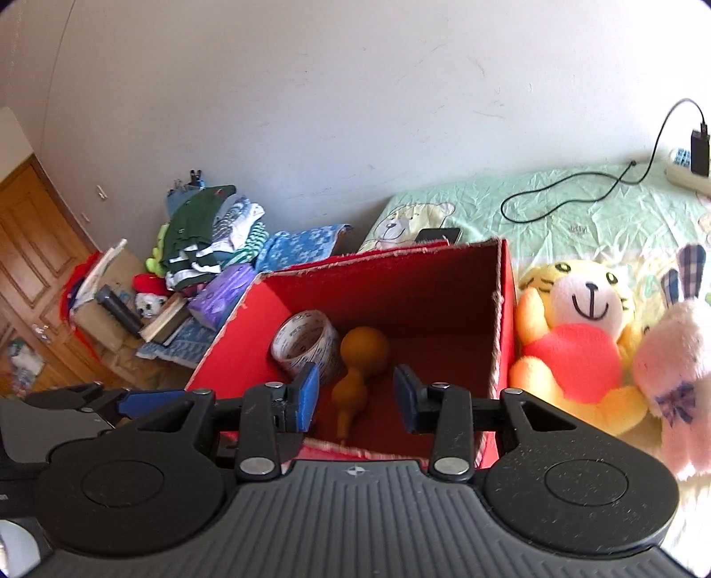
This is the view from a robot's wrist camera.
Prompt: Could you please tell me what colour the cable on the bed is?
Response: The cable on the bed is black.

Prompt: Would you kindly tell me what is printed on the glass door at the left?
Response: The door at the left actually appears to be brown wood with panels, rather than glass.

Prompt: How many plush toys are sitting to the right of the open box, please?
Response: Two plush toys.

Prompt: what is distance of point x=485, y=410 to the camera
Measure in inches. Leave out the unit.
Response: 3.3

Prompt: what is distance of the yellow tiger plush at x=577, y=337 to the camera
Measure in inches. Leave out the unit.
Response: 7.9

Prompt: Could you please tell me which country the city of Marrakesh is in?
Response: Morocco.

